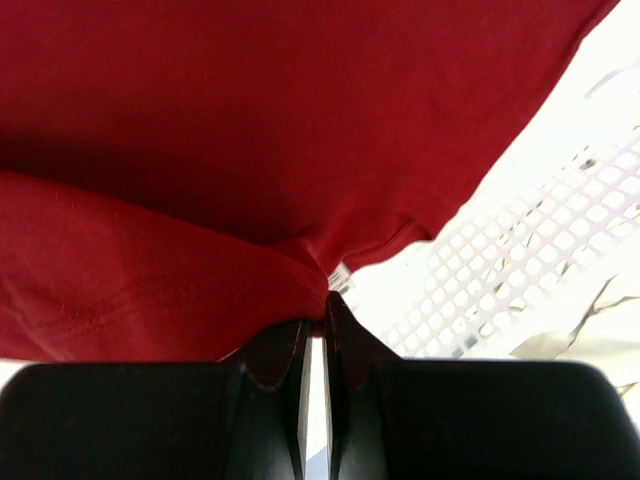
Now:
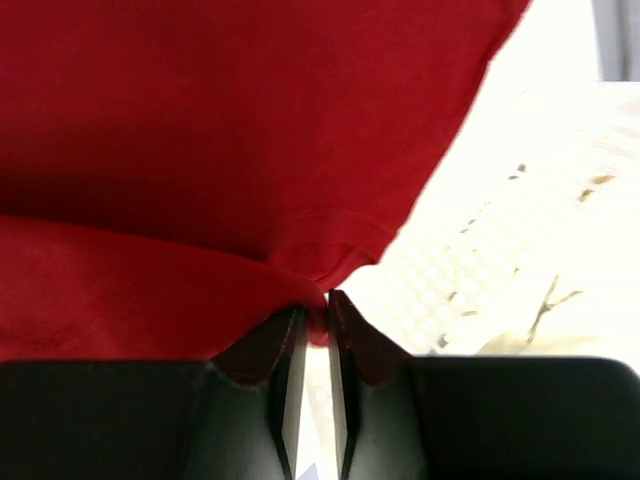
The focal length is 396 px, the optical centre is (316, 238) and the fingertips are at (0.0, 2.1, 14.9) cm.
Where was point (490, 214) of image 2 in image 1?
[549, 206]
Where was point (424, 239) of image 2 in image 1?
[480, 223]
